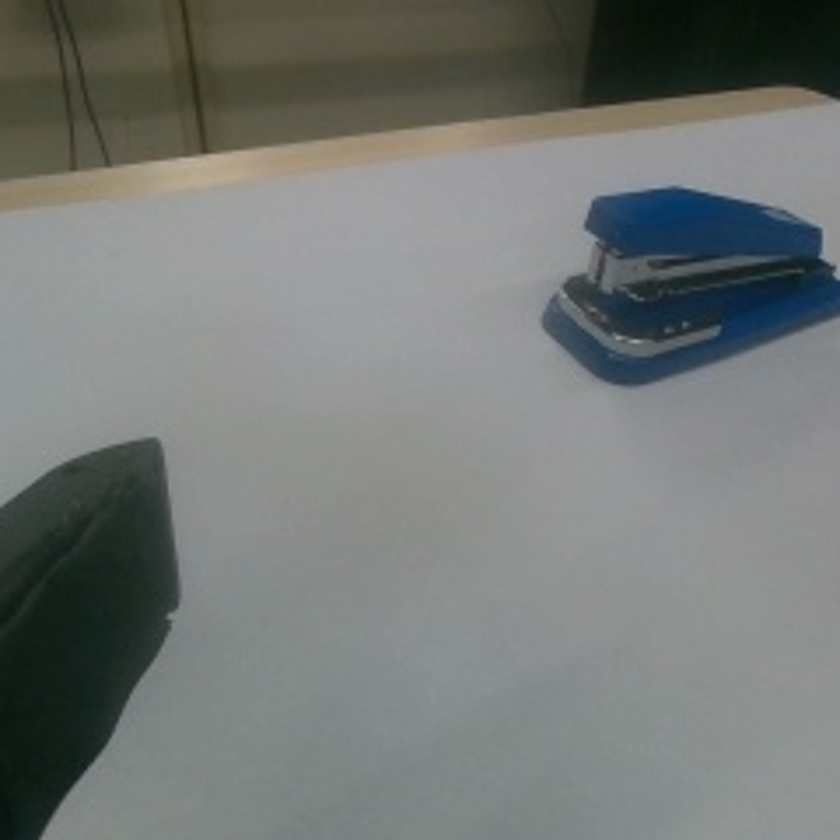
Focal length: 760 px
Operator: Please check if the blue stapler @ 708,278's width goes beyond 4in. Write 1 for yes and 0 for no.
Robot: 0
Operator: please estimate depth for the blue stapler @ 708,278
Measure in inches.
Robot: 11.6in
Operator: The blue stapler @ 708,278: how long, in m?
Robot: 0.117m
